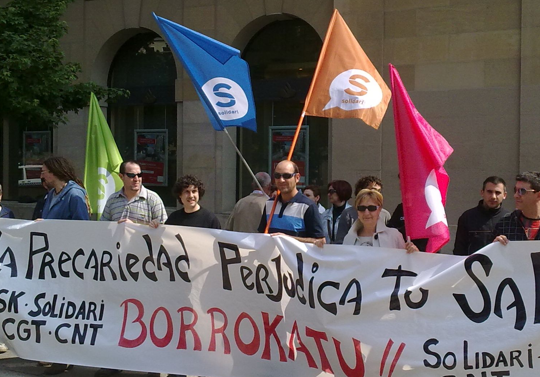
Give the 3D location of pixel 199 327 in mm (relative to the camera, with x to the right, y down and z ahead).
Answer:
(-545, 1072, 4831)

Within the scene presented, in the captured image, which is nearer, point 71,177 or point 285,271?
point 285,271

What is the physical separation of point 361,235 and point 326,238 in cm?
114

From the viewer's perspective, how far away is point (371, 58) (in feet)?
33.6

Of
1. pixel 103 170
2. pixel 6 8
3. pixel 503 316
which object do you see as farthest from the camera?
pixel 6 8

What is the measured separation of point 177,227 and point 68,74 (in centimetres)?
588

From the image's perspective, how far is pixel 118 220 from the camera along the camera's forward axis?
5.66m

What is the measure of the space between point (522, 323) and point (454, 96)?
6260 mm

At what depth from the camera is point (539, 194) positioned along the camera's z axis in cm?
447

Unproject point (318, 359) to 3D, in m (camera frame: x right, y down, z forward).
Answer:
(0.34, 1.22, 4.49)

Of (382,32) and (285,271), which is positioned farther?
(382,32)

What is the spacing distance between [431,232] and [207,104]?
2.49 metres

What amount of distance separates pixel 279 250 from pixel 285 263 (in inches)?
4.5

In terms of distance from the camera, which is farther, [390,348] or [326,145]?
[326,145]

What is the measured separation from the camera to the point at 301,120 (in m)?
5.44

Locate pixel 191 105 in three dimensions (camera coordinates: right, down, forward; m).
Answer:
(-1.51, -1.59, 12.00)

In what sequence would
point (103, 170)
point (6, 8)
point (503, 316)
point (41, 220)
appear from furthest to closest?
point (6, 8) → point (103, 170) → point (41, 220) → point (503, 316)

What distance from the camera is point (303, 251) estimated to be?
4672mm

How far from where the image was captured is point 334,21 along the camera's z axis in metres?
5.56

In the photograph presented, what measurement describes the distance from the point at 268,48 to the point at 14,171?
707 cm

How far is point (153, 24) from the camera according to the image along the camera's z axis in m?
12.4

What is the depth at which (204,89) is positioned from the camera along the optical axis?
5754 millimetres

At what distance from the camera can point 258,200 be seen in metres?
6.39
